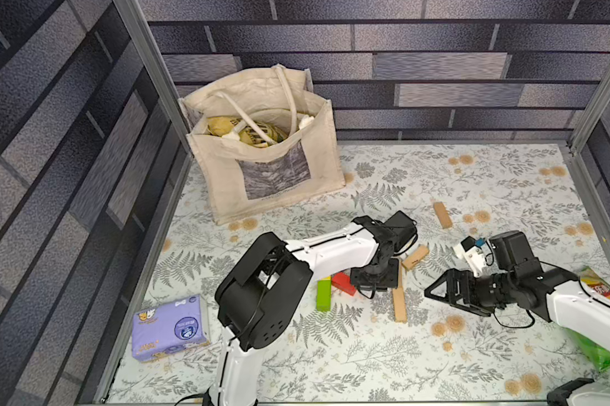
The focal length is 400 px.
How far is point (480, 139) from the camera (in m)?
1.274
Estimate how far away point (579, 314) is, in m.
0.570
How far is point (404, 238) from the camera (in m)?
0.793
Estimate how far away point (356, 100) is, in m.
1.160
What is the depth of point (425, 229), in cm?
104.5
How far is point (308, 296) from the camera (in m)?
0.928
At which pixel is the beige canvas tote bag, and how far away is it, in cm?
(261, 138), 91.5 cm
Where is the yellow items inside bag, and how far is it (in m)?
(219, 126), 0.923 m
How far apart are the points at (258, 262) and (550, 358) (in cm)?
66.5
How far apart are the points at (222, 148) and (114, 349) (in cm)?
52.0
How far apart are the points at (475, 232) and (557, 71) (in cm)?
48.9
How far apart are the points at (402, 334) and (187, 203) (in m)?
0.667
